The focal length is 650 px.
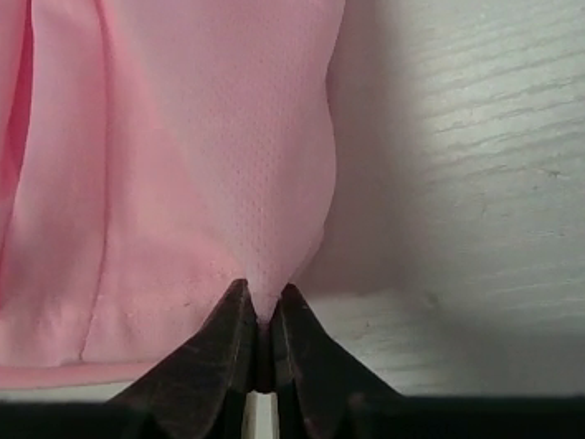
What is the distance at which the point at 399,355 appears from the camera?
16.7 cm

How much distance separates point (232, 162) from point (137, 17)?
0.055 metres

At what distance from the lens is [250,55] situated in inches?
6.17

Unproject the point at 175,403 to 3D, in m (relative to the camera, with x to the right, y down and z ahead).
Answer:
(-0.014, 0.022, 0.079)

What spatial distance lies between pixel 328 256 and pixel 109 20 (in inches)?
3.64

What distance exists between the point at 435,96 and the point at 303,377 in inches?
3.61

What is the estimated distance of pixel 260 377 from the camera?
4.90 inches

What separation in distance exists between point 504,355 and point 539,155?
4.7 cm

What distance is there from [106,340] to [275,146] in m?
0.076

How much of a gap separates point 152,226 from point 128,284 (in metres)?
0.018

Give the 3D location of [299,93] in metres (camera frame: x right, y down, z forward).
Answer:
(0.002, -0.030, 0.153)

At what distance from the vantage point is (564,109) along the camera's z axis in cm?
14.3

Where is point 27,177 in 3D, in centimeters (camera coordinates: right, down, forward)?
(-7.7, -1.2, 18.6)

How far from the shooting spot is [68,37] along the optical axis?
18.7 centimetres

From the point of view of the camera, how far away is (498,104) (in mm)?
150

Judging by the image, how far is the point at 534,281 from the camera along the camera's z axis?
149 millimetres

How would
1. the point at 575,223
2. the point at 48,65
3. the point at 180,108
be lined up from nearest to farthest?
the point at 575,223 → the point at 180,108 → the point at 48,65

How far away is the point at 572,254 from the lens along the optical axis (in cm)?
14.4

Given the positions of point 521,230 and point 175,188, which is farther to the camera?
point 175,188

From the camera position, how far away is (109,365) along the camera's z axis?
0.609 feet

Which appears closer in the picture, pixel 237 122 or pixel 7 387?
pixel 237 122

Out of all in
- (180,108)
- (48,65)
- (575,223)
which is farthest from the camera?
(48,65)

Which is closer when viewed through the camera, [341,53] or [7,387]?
[341,53]
